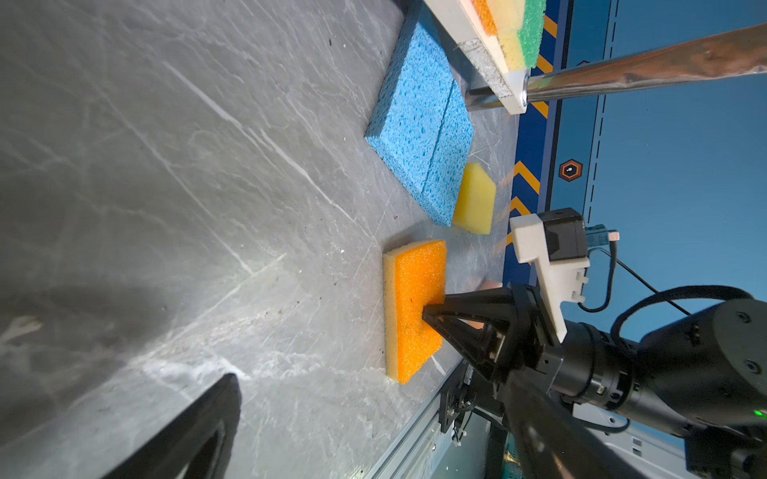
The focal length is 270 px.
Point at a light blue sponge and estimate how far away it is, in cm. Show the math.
Location: (403, 130)
Opposite edges: (392, 171), (433, 22)
Size in pixels = √((433 − 392)² + (171 − 22)²) = 155 px
Real size ≈ 12.4 cm
Depth = focal length × real size ÷ size in pixels = 270 × 12.4 ÷ 155 = 21.6 cm
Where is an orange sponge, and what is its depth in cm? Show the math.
Location: (414, 263)
Opposite edges: (415, 242), (415, 373)
Size in pixels = 373 − 242 = 131 px
Real size ≈ 11.8 cm
Depth = focal length × real size ÷ size in pixels = 270 × 11.8 ÷ 131 = 24.3 cm
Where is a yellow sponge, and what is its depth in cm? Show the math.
Location: (472, 216)
Opposite edges: (469, 232), (484, 171)
Size in pixels = √((484 − 469)² + (232 − 171)²) = 63 px
Real size ≈ 7.6 cm
Depth = focal length × real size ÷ size in pixels = 270 × 7.6 ÷ 63 = 32.6 cm
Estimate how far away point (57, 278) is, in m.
0.084
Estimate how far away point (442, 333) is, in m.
0.252
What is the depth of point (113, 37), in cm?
8.8
